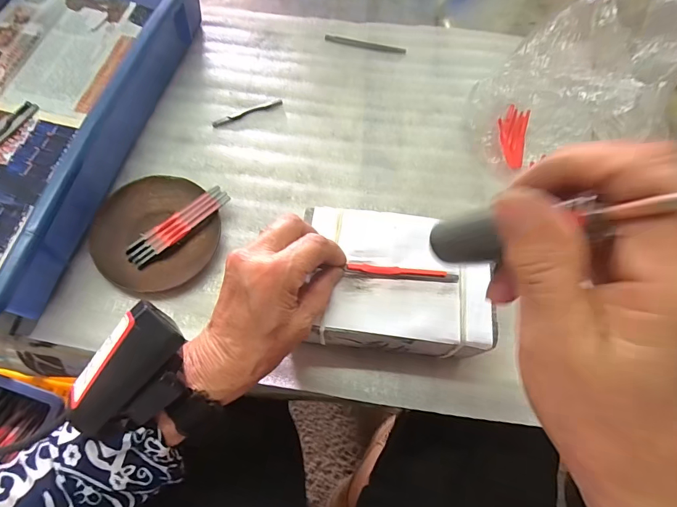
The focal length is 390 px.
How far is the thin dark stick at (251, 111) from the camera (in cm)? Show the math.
Endpoints: (211, 125), (282, 101)
Actual size ≈ 8.2 cm
Apparent size = √((282 - 211)² + (125 - 101)²) = 75 px
Depth = focal length × actual size / apparent size = 390 × 8.2 / 75 = 42.6 cm
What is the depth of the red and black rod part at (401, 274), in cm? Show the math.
Endpoints: (345, 268), (458, 279)
Actual size ≈ 8.2 cm
Apparent size = √((458 - 345)² + (279 - 268)²) = 114 px
Depth = focal length × actual size / apparent size = 390 × 8.2 / 114 = 28.1 cm
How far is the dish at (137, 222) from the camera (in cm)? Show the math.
Endpoints: (88, 236), (220, 236)
Actual size ≈ 12.3 cm
Apparent size = 220 - 88 = 132 px
Depth = focal length × actual size / apparent size = 390 × 12.3 / 132 = 36.3 cm
